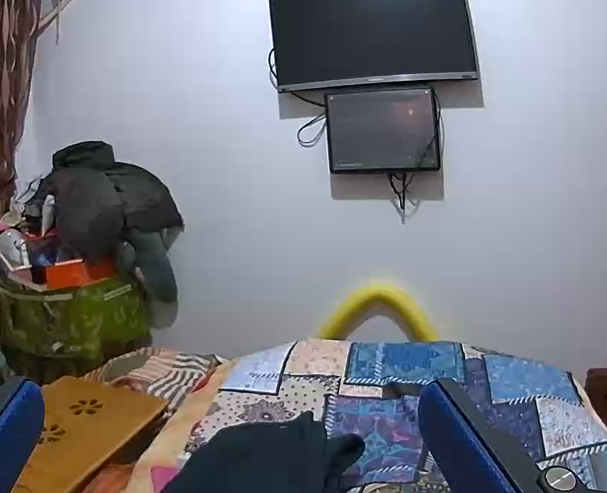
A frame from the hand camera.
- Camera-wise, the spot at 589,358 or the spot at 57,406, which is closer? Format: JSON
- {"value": "spot at 57,406"}
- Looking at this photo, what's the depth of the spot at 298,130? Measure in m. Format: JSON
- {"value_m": 1.42}
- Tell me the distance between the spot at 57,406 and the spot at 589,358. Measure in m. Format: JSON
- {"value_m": 1.64}
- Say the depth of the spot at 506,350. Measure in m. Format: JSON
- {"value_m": 1.39}
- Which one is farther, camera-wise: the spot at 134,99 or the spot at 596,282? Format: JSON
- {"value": "spot at 134,99"}
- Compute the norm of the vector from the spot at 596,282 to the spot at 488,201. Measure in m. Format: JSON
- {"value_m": 0.50}
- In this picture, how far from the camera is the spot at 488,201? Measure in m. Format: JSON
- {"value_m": 1.33}
